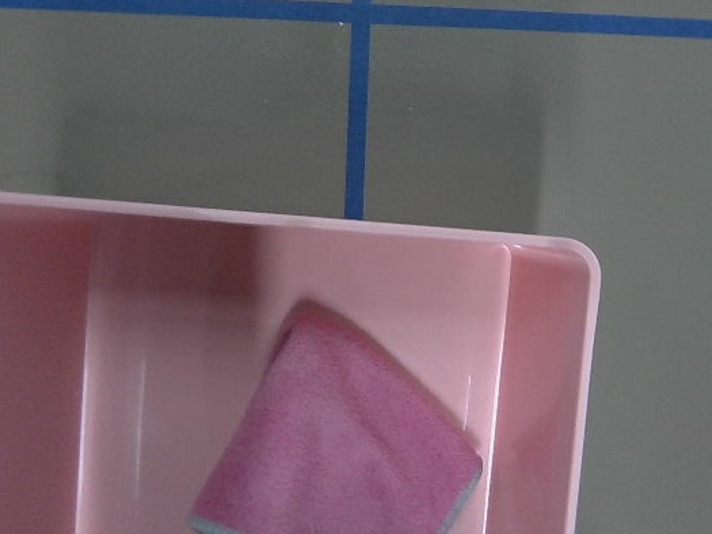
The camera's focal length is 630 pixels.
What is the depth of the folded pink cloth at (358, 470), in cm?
33.5
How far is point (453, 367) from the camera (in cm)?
34.2
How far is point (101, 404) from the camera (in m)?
0.332
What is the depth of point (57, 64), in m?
0.324
